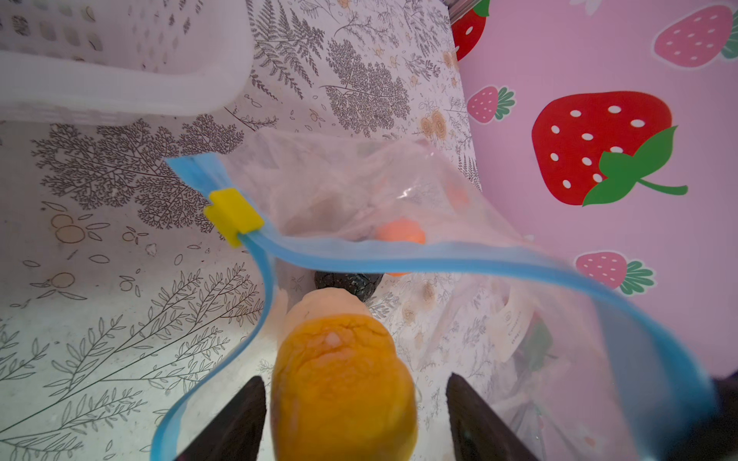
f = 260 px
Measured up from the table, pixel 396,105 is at 0 millimetres.
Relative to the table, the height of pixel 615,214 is 174 millimetres.
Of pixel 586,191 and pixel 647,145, pixel 647,145 is higher.
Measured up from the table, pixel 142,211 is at 0 millimetres.
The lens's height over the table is 216 millimetres.
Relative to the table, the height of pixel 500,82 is 44 millimetres.
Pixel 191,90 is 105 millimetres above the table.
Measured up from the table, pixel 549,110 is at 113 millimetres.
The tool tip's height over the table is 139 millimetres.
